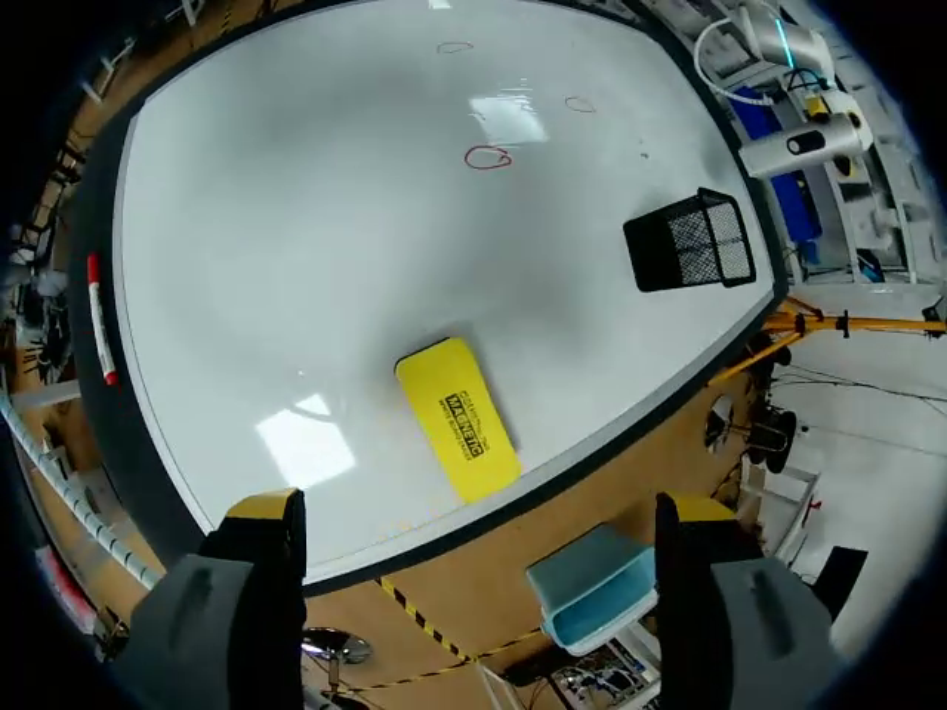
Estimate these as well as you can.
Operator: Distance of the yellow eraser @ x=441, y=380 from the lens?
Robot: 19.0 cm or so.
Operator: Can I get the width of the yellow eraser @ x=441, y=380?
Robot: Around 4.7 cm, I'd say.
